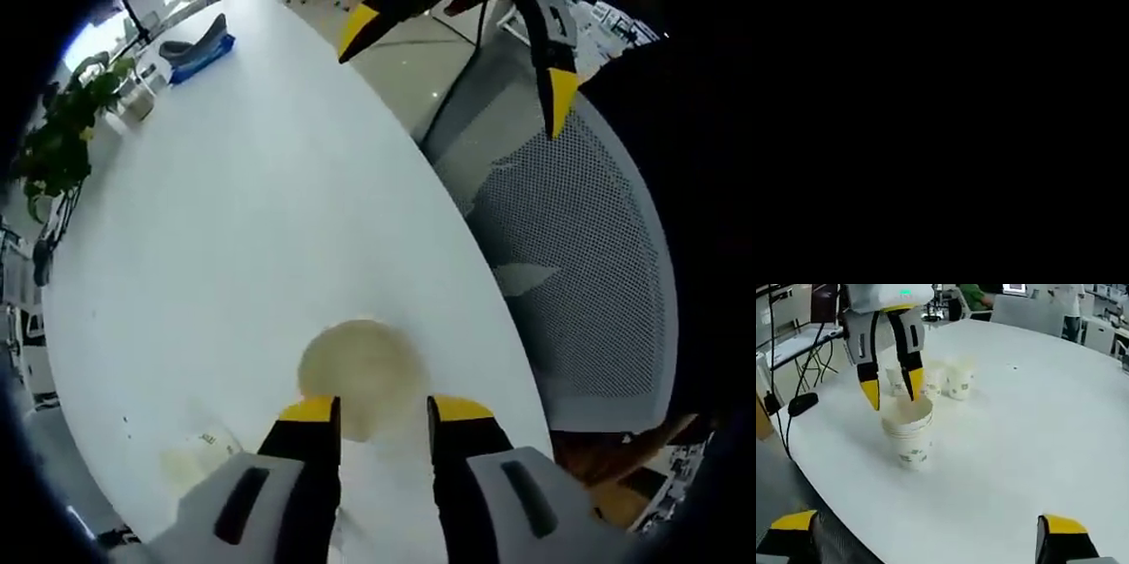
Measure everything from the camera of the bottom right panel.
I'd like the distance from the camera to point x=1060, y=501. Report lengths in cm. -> It's roughly 26 centimeters from the lens.
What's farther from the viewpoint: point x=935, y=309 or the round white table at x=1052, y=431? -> The more distant is point x=935, y=309.
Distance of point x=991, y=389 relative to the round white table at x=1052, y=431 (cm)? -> Around 20 centimeters.
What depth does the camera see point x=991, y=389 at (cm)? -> I'd say 51 centimeters.
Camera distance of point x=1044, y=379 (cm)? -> Maybe 55 centimeters.
